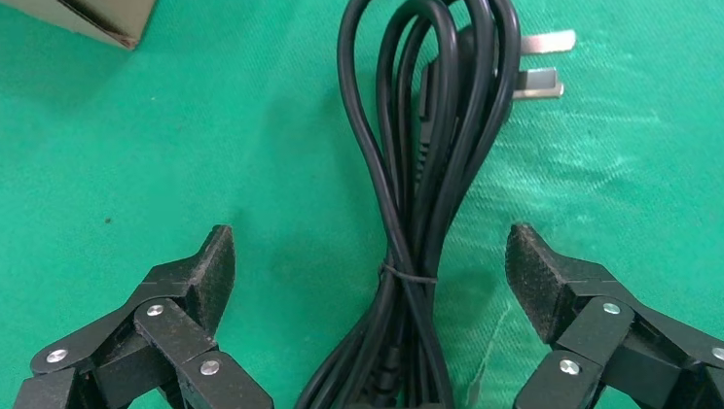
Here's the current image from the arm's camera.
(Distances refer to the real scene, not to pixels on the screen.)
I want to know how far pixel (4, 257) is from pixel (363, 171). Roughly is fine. 17cm
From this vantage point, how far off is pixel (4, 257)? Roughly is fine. 19cm
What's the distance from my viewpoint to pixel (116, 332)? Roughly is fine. 10cm
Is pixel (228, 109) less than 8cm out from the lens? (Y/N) N
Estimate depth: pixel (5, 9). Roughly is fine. 19cm
